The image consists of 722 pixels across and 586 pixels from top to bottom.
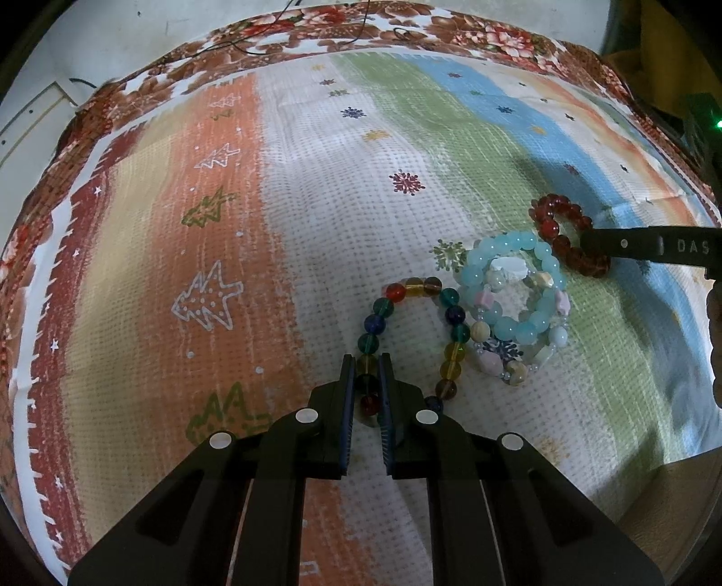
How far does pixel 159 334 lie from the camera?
0.117m

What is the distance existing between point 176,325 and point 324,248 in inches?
3.52

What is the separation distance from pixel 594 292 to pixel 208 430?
0.752 feet

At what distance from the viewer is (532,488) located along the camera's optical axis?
4.5cm

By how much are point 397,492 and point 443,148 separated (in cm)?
22.6

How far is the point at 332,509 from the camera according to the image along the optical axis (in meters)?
0.085

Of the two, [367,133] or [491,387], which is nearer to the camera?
[491,387]

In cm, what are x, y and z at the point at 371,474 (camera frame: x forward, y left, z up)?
(9.3, -0.2, -7.0)

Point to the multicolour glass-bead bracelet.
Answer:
(413, 336)

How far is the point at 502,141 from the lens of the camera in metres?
0.207

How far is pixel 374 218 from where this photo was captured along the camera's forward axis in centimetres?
15.2

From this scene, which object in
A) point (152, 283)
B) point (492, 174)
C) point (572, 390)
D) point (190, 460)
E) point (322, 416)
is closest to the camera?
point (190, 460)

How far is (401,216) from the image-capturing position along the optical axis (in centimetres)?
15.4

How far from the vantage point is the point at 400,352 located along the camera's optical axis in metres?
0.119

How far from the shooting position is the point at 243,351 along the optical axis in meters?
0.116

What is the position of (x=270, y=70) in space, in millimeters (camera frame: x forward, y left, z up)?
(296, 143, 346)

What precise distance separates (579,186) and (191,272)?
0.315 m
